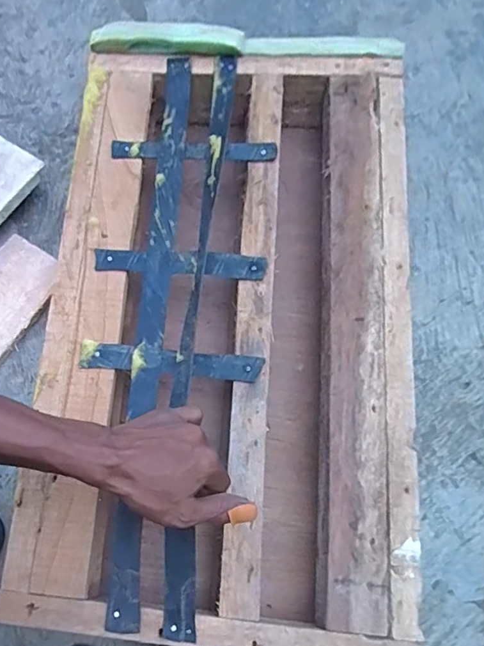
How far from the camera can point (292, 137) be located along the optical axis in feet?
2.596

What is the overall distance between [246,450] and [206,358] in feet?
0.356

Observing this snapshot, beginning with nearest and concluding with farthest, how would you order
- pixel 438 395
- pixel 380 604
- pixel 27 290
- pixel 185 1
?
pixel 380 604 < pixel 27 290 < pixel 438 395 < pixel 185 1

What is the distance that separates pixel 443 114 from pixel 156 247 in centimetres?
53.2

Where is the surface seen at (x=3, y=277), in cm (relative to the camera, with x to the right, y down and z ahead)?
(-31.6, -5.8, 62.2)

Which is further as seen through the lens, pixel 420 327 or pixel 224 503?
pixel 420 327

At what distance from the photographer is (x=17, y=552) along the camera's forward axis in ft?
1.347

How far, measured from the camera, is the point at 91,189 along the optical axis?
0.621m

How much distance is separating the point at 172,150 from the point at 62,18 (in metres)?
0.367

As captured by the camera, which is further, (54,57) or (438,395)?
(54,57)

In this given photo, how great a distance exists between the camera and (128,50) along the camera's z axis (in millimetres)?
715

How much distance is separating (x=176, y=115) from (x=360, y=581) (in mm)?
578

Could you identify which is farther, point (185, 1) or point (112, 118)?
point (185, 1)

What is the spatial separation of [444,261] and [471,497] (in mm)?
329

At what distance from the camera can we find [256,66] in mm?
733

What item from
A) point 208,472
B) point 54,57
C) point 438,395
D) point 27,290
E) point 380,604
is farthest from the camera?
point 54,57

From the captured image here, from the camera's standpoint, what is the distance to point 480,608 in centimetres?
62.3

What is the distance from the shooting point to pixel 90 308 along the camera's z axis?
1.803ft

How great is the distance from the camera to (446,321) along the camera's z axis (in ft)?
2.530

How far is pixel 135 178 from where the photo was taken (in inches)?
25.29

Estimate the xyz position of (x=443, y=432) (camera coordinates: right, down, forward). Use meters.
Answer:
(0.256, 0.157, 0.708)

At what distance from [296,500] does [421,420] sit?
0.231 meters

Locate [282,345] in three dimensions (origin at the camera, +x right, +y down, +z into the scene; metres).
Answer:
(0.042, 0.037, 0.649)
